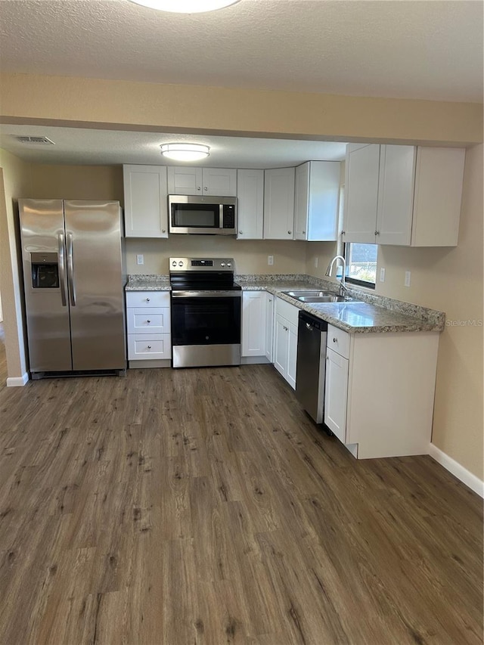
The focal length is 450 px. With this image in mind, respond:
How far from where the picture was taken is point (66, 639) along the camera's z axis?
1688mm

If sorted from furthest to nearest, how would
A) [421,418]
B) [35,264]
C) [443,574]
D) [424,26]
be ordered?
[35,264] > [421,418] > [443,574] > [424,26]

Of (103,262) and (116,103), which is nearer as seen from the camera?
(116,103)

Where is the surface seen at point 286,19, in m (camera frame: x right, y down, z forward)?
(0.16, -1.07, 1.58)

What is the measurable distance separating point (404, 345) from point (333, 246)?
2153 millimetres

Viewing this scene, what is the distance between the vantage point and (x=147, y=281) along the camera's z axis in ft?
17.7

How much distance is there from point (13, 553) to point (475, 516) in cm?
239

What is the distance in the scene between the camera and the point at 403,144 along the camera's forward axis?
2.60m

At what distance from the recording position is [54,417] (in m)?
3.71

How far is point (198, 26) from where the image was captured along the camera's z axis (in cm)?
163

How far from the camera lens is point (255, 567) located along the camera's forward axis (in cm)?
206

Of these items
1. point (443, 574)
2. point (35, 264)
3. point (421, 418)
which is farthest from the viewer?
point (35, 264)

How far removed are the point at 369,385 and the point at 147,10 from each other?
239cm

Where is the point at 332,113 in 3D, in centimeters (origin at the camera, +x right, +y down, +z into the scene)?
(49, -112, 240)

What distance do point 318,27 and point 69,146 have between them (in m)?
2.96

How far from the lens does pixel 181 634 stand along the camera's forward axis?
171cm

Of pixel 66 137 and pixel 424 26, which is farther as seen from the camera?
pixel 66 137

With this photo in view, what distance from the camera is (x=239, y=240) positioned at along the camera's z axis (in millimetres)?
5555

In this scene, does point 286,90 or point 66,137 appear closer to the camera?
point 286,90

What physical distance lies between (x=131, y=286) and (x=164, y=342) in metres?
0.73

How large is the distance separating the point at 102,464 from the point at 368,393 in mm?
1840

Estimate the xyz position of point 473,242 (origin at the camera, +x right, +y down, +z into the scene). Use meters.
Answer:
(1.38, -0.48, 2.66)

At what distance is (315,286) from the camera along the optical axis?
5.23 metres
